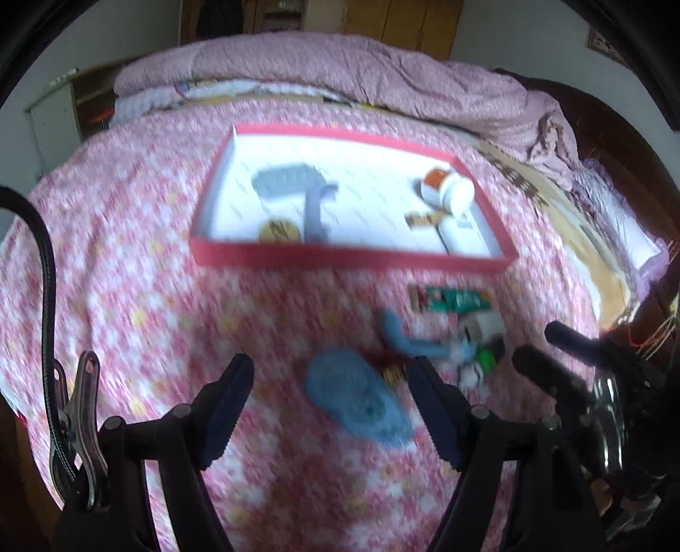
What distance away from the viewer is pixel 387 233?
221mm

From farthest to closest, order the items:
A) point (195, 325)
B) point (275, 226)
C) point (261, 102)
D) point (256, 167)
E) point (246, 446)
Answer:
1. point (261, 102)
2. point (256, 167)
3. point (275, 226)
4. point (195, 325)
5. point (246, 446)

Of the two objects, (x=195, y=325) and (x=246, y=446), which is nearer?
(x=246, y=446)

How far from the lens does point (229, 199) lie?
0.210 metres

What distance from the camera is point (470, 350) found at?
16.0 cm

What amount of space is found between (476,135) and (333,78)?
512 millimetres

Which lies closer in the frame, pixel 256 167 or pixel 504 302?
pixel 504 302

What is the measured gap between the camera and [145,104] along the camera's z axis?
0.472m

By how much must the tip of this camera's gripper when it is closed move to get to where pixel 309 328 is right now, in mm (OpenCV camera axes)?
(-13, -10, 36)

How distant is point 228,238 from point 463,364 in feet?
0.654

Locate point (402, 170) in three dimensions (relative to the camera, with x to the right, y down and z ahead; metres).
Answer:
(0.090, -0.146, 0.284)

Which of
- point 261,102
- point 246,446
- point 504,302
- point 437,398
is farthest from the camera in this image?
point 261,102

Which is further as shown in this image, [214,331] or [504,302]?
[504,302]

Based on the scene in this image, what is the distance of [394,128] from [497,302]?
411 mm

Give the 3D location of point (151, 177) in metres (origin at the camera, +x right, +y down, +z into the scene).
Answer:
(-0.195, -0.123, 0.216)

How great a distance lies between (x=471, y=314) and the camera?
17.4cm

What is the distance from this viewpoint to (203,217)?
174 millimetres

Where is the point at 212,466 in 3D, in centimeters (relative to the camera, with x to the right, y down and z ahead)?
(-6.7, 10.1, 11.3)

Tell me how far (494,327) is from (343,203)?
16.8cm

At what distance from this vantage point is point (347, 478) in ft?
0.399

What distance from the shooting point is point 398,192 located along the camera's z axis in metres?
0.257

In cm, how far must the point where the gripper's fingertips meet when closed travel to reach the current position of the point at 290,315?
4.9

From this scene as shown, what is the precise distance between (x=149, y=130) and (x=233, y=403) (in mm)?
481

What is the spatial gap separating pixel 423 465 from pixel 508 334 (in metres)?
0.141

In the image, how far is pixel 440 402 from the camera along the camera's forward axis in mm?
76

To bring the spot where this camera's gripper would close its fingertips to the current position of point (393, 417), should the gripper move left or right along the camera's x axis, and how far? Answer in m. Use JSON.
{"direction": "right", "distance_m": 0.039}

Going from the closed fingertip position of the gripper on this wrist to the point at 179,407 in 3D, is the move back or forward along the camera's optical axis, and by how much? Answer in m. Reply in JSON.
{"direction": "back", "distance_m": 0.061}
